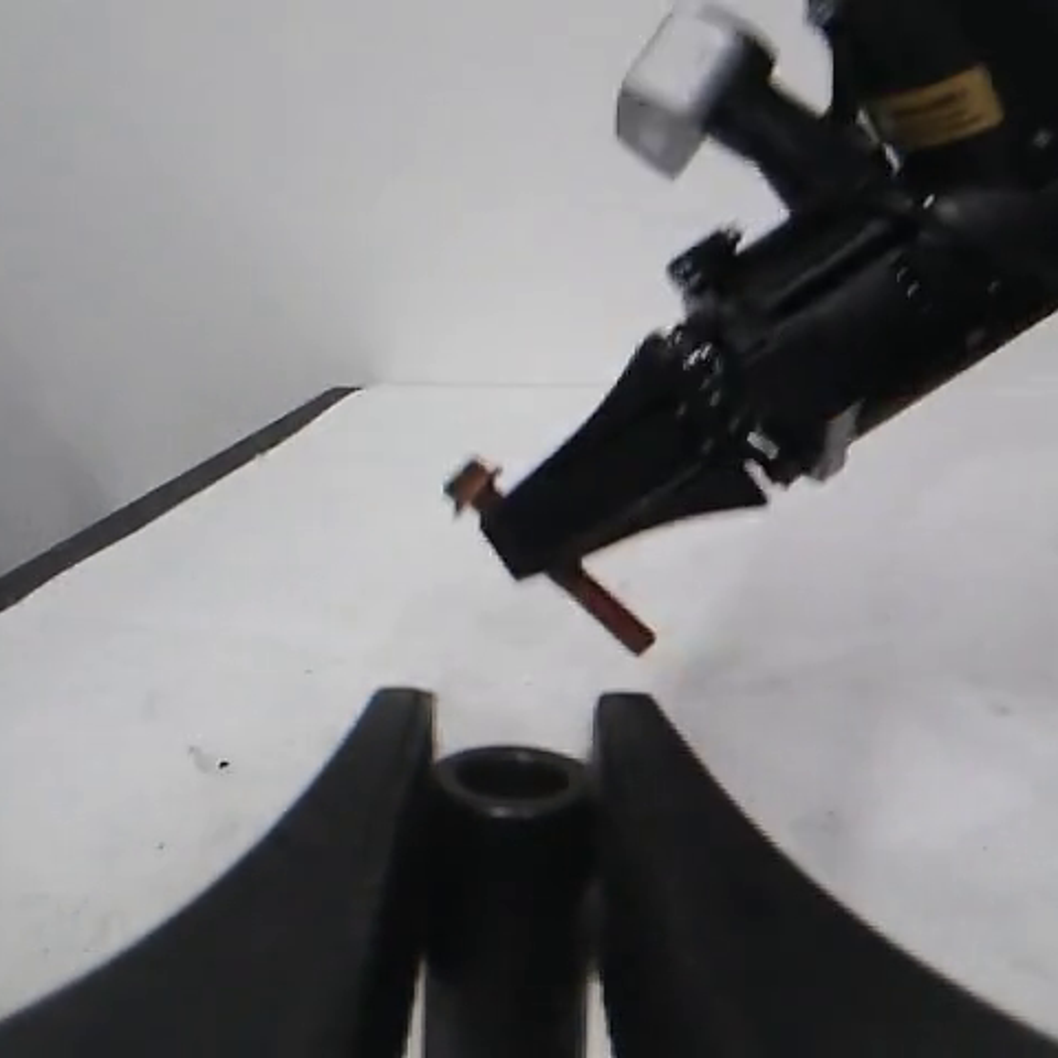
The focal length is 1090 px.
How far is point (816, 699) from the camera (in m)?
0.440
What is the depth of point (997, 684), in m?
0.434
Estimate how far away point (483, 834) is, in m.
0.102
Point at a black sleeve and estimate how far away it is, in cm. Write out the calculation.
Position in the image: (503, 880)
Edges: (431, 899), (592, 908)
Size in the image = √((592 - 431)² + (908 - 899)²) = 161 px
True size ≈ 1.6 cm
Depth = focal length · true size / size in the image = 1090 · 1.6 / 161 = 10.8 cm
